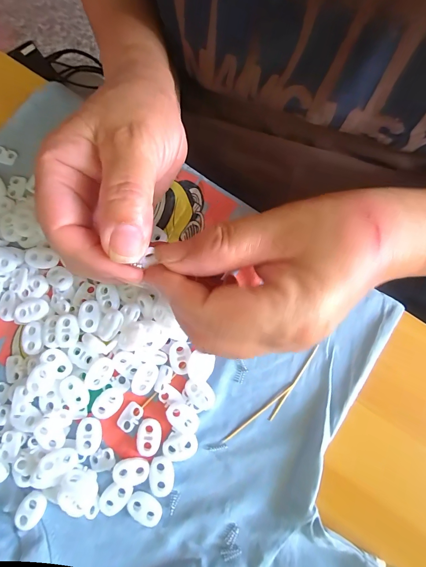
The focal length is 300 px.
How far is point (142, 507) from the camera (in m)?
0.19
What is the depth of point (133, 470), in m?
0.19
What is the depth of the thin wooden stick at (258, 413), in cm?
20.2
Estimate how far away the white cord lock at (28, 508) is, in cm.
18.9
